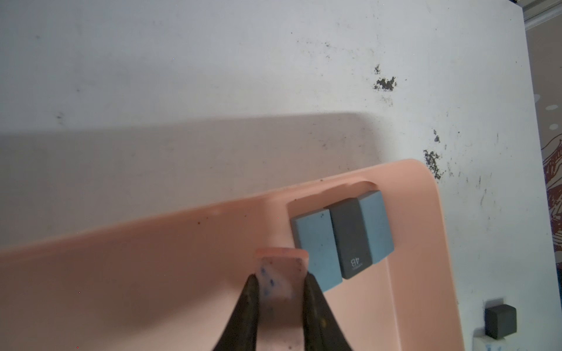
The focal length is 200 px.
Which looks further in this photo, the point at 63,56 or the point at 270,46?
the point at 270,46

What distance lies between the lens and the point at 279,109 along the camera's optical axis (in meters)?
0.13

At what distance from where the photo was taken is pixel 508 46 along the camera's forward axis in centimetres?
28.1

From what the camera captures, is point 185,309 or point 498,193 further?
point 498,193

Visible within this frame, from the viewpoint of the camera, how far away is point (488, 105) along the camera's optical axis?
0.808ft

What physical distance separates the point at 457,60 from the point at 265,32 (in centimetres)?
23.2

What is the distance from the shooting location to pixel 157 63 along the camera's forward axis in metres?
0.10

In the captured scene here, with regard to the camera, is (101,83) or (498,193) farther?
(498,193)

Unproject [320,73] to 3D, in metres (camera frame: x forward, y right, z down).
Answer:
(0.145, 0.030, -0.068)

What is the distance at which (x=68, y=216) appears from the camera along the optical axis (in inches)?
3.29

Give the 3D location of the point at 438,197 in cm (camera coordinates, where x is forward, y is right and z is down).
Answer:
(12.6, 10.1, 1.5)

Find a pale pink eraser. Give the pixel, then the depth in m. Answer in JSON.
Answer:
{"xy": [281, 263], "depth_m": 0.090}

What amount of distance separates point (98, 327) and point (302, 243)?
9.9 cm

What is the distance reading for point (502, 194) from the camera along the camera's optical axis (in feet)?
0.81

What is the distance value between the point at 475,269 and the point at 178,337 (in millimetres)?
286

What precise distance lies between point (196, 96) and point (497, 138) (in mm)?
351

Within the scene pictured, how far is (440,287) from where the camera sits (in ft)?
0.43

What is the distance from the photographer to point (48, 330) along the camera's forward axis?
0.08 metres
